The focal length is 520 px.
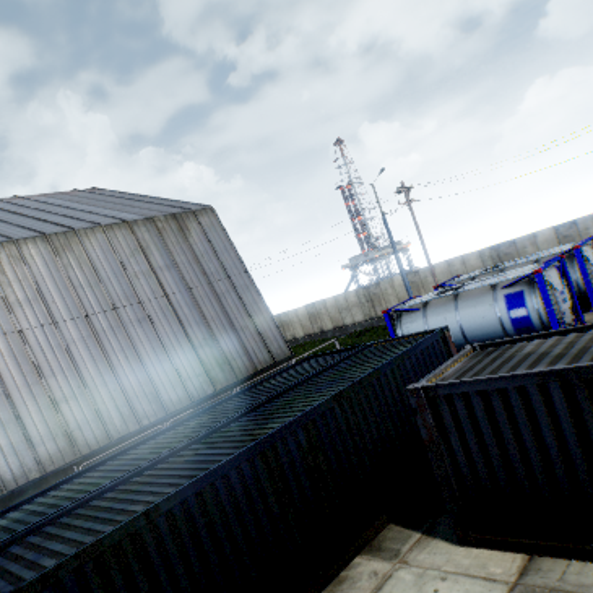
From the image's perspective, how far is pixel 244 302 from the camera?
28008mm

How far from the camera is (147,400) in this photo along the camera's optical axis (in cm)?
2187

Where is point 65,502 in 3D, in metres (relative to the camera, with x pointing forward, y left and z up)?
(9.45, 4.52, -4.04)

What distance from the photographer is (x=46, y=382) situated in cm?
1948

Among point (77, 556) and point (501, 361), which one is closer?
point (77, 556)

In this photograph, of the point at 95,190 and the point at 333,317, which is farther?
the point at 333,317

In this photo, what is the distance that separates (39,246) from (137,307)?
5.02m

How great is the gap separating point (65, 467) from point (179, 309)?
942 centimetres

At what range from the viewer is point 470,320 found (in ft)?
73.0

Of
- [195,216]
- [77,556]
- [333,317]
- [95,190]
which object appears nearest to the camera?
[77,556]

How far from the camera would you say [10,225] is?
2435 centimetres

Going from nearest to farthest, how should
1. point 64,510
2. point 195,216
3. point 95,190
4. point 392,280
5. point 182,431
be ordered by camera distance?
point 64,510 → point 182,431 → point 195,216 → point 95,190 → point 392,280

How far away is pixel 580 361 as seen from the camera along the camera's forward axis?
8066mm

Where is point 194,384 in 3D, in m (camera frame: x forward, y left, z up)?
(23.77, 4.90, -4.18)

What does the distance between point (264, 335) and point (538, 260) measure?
13.7 metres

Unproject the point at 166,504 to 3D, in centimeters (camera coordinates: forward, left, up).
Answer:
(745, 198, -314)

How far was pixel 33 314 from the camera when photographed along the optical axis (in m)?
20.4

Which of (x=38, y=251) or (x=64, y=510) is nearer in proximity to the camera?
(x=64, y=510)

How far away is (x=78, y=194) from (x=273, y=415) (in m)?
29.2

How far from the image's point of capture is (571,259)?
2454cm

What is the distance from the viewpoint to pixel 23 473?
1746 centimetres

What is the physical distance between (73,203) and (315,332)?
26.2 meters

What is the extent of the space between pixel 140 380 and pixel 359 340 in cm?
2073
